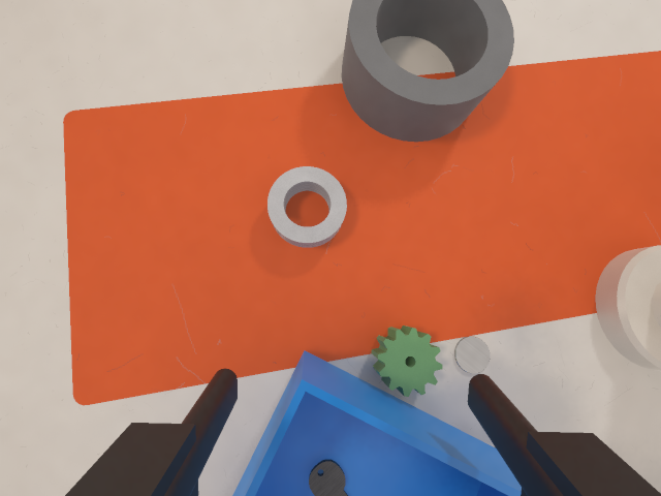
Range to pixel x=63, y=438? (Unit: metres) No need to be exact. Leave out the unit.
0.20
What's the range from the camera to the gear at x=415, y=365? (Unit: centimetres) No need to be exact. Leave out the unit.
20
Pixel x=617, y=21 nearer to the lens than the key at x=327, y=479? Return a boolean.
False
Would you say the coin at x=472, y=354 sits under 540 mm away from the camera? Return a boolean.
True
